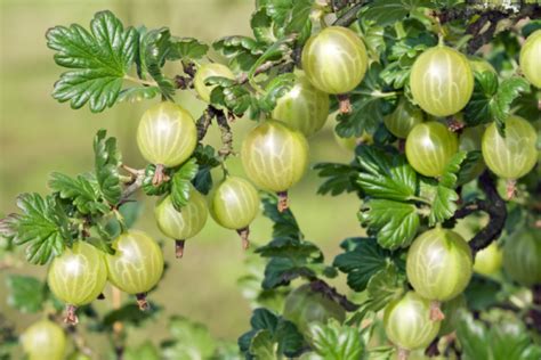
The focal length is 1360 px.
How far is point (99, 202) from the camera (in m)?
0.407
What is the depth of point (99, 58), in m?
0.413
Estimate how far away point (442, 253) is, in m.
0.422
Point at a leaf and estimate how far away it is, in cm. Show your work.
Position in the image: (93, 60)
Opposite edges: (73, 107), (112, 13)
Size in pixels = √((112 - 73)² + (107 - 13)²) = 102 px
Actual size ≈ 3.1 cm
Depth = focal length · actual size / size in pixels = 1360 · 3.1 / 102 = 41.3 cm
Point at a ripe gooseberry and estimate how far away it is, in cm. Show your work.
Position in the image: (275, 157)
Opposite edges: (267, 121), (284, 209)
Size in pixels = √((284 - 267)² + (209 - 121)²) = 90 px
Actual size ≈ 2.7 cm
Depth = focal length · actual size / size in pixels = 1360 · 2.7 / 90 = 40.8 cm
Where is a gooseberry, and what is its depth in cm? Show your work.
Position in the image: (235, 205)
Opposite edges: (228, 177), (244, 247)
Size in pixels = √((244 - 228)² + (247 - 177)²) = 72 px
Actual size ≈ 2.2 cm
Depth = focal length · actual size / size in pixels = 1360 · 2.2 / 72 = 41.6 cm
